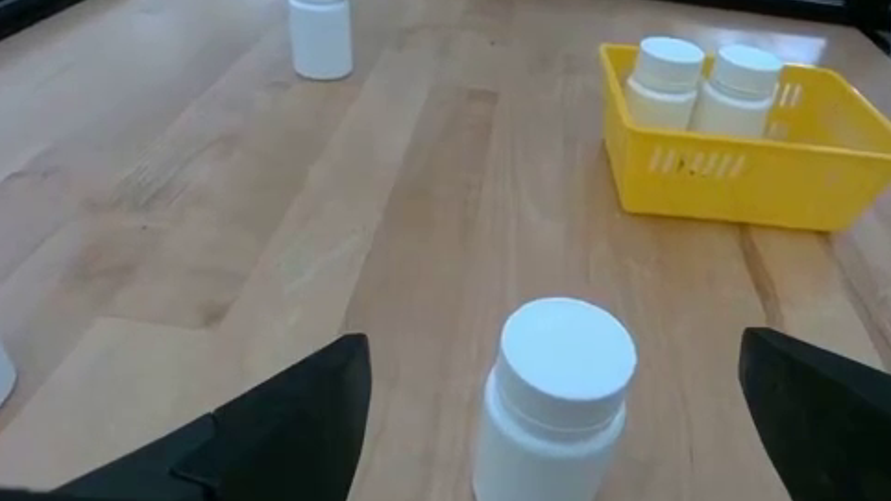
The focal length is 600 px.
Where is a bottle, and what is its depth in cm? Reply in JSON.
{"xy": [555, 389], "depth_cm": 14.5}
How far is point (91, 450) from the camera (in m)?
0.192
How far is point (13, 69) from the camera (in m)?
0.372
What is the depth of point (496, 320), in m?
0.253
